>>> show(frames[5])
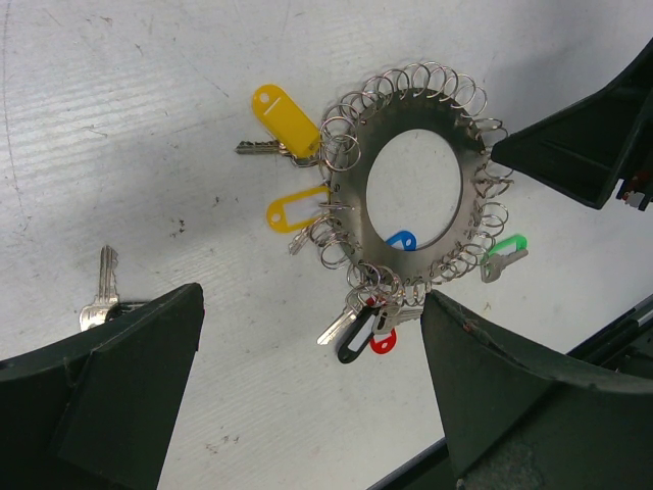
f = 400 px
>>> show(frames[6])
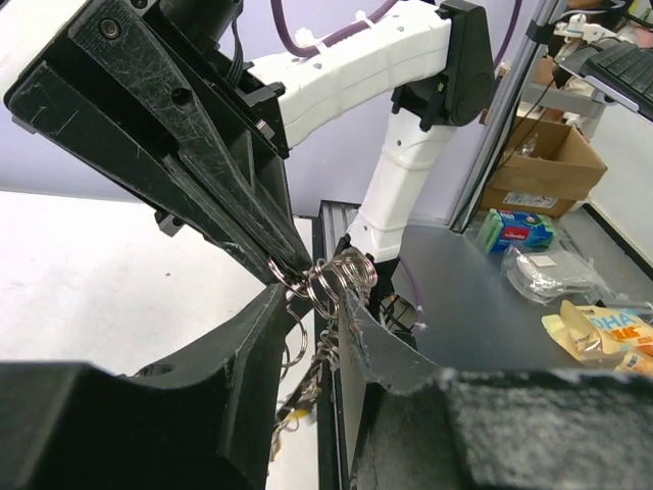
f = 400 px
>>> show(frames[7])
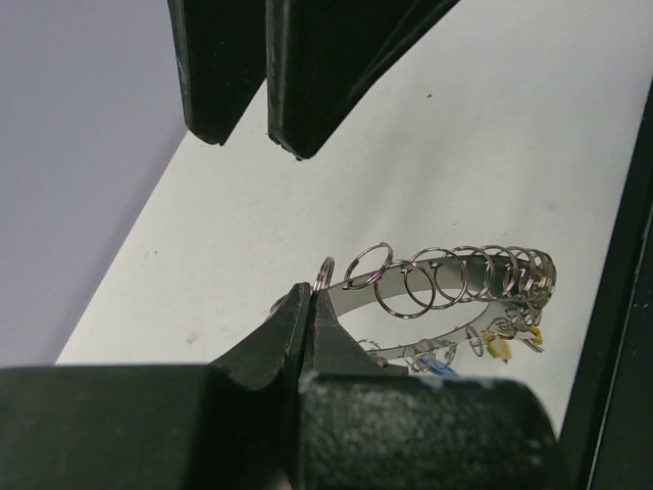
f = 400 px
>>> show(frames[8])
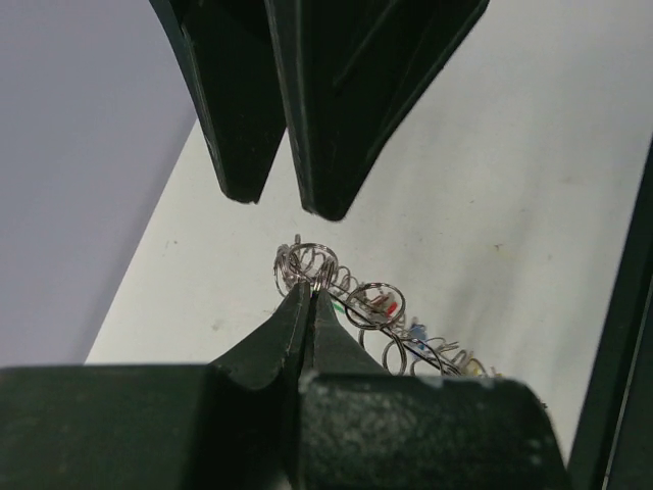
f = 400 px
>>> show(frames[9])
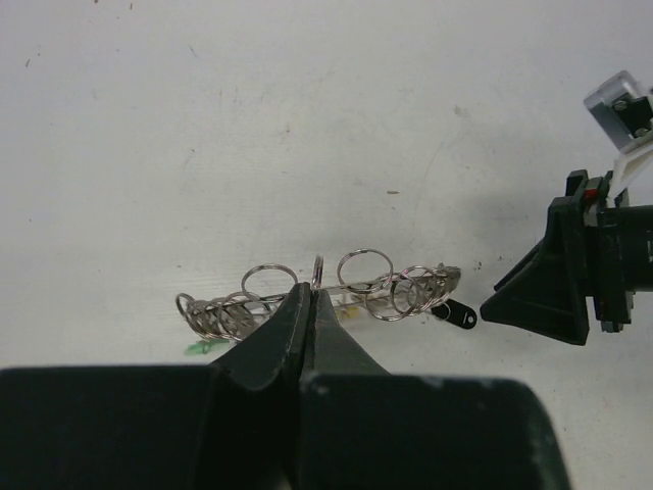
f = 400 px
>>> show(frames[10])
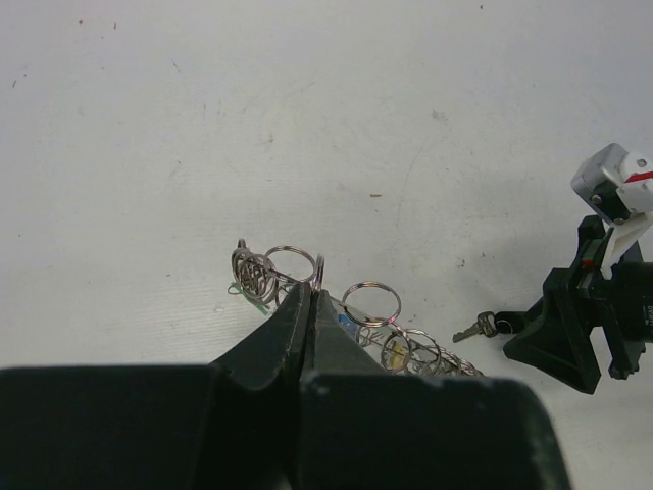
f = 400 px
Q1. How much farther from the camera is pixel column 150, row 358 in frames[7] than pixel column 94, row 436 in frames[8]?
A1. 54.4 centimetres.

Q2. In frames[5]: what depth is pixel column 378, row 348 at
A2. ~30.8 centimetres.

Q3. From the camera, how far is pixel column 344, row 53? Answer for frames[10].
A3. ~46.8 centimetres.

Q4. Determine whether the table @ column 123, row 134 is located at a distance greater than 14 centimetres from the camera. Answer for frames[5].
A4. Yes.

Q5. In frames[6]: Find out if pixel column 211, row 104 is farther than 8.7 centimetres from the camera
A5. Yes.

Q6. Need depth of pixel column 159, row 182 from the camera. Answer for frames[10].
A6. ~39.6 centimetres.

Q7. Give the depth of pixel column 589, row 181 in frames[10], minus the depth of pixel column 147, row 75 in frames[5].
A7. 3.7 centimetres.

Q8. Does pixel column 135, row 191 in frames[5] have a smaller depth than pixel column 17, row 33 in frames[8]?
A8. Yes.

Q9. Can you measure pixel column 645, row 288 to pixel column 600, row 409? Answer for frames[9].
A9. ~19.4 centimetres.

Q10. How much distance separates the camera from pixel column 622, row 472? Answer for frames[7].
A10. ~31.4 centimetres.

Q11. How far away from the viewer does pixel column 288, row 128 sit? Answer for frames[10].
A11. ~43.1 centimetres.

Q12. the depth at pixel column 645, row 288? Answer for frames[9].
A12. ~25.0 centimetres.

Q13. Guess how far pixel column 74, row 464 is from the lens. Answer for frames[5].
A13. ~7.6 centimetres.

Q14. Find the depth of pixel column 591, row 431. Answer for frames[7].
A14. ~33.4 centimetres.

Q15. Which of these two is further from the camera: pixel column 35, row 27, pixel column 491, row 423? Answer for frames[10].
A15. Pixel column 35, row 27.

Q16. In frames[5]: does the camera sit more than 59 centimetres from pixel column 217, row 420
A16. No.

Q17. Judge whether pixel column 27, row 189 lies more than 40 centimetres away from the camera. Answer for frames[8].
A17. Yes.

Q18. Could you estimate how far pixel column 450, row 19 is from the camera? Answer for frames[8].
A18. ~10.6 centimetres.

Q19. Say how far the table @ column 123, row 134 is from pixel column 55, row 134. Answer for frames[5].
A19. ~3.0 centimetres.

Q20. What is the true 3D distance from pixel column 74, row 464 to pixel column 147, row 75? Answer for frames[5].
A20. ~18.8 centimetres.

